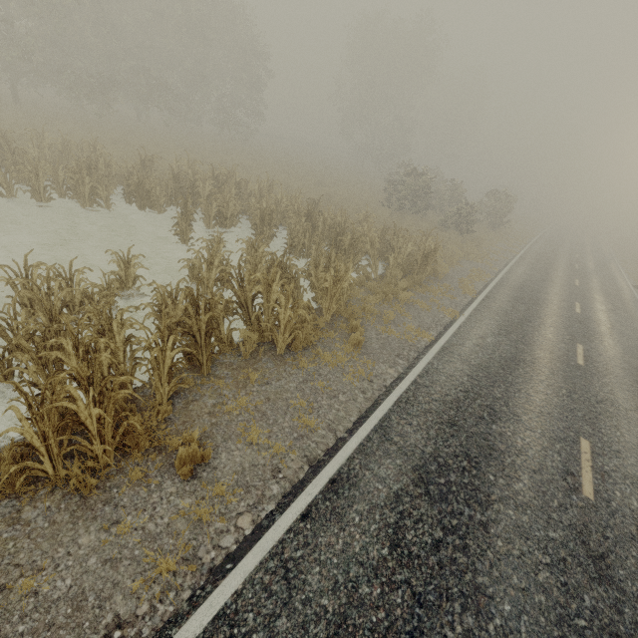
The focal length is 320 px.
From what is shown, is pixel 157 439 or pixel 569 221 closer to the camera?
pixel 157 439

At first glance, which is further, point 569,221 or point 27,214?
point 569,221

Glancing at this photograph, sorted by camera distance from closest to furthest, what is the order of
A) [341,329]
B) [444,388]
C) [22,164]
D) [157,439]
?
[157,439] < [444,388] < [341,329] < [22,164]

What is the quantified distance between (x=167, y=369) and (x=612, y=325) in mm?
17821

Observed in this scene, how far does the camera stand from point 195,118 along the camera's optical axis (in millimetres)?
32750

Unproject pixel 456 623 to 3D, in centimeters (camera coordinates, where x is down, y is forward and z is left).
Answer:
(347, 363, -156)

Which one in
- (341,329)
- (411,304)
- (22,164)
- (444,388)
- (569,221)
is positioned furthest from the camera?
(569,221)

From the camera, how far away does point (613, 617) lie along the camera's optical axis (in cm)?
407

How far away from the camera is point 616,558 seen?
15.6 feet

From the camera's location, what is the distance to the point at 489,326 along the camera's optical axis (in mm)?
10930

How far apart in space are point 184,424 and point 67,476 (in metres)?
1.56

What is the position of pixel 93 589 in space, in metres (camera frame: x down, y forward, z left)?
(2.84, 3.35, 2.37)

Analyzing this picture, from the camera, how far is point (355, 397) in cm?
671

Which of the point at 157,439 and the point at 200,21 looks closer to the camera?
the point at 157,439

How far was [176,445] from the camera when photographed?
4.75 meters

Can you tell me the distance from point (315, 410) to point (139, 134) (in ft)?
96.1

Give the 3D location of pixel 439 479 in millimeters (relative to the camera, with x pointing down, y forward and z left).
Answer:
(2638, 5227, -1968)

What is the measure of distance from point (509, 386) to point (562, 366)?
2.98 meters
